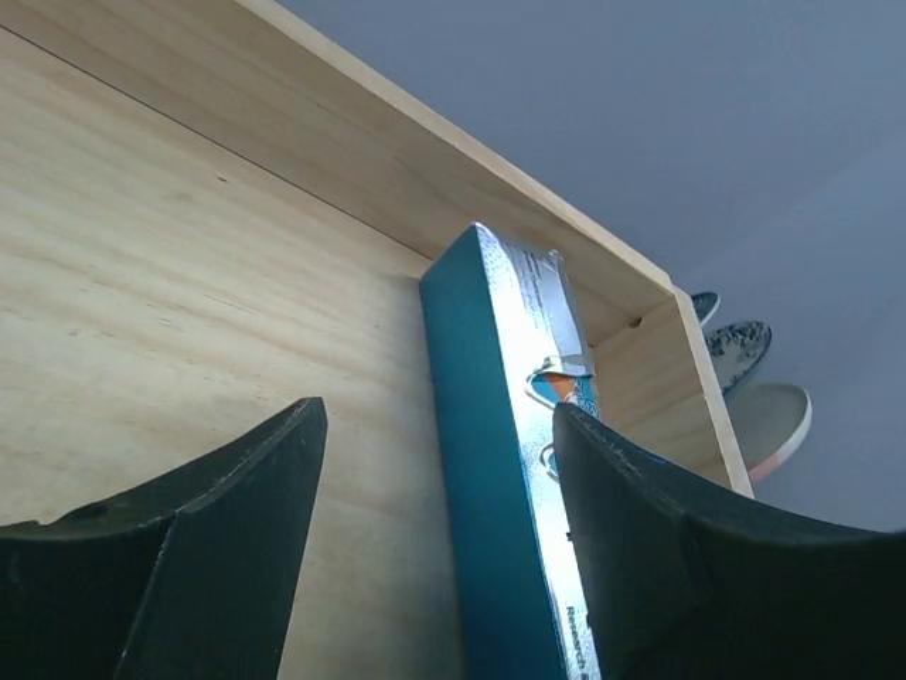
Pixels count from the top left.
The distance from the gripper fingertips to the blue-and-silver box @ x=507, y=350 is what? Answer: 40 mm
